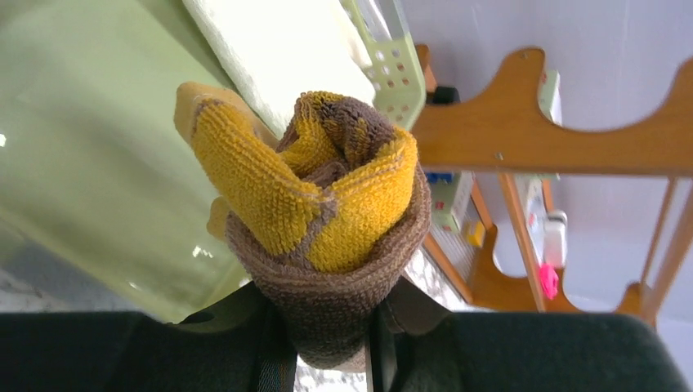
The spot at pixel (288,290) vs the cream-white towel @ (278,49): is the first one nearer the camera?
Yes.
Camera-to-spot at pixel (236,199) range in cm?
7.6 centimeters.
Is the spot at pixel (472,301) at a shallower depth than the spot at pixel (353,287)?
No.
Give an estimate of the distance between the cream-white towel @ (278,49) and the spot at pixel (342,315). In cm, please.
21.0 centimeters.
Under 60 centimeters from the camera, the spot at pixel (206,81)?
Yes.
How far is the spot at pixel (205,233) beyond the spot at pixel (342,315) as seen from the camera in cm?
17.5 centimeters.
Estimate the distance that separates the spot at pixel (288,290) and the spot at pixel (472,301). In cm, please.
71.9 centimeters.
